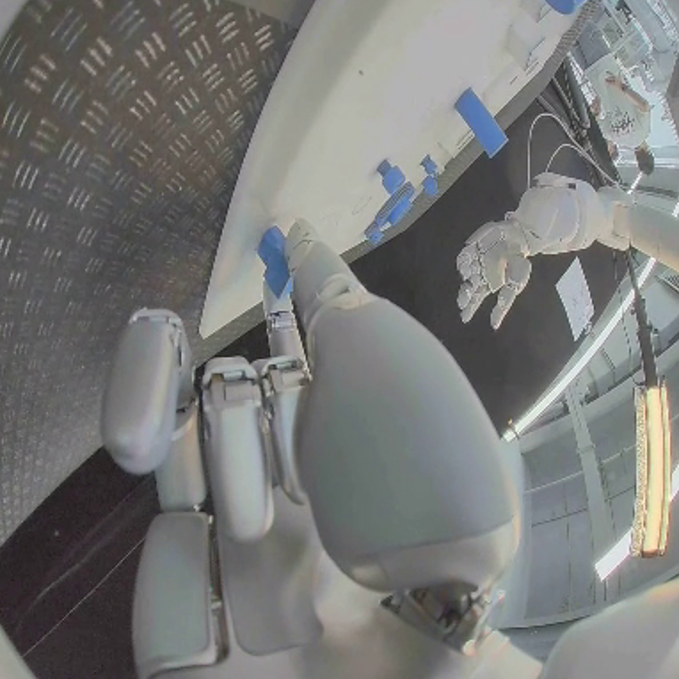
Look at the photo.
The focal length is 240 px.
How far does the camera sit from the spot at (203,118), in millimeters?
Roughly 49 millimeters from the viewpoint.
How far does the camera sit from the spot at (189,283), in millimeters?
Roughly 109 millimeters from the viewpoint.
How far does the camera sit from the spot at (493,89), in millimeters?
Roughly 154 millimeters from the viewpoint.
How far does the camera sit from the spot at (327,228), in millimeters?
Roughly 190 millimeters from the viewpoint.
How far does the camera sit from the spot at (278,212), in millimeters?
Roughly 110 millimeters from the viewpoint.
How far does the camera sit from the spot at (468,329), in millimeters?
Roughly 1031 millimeters from the viewpoint.
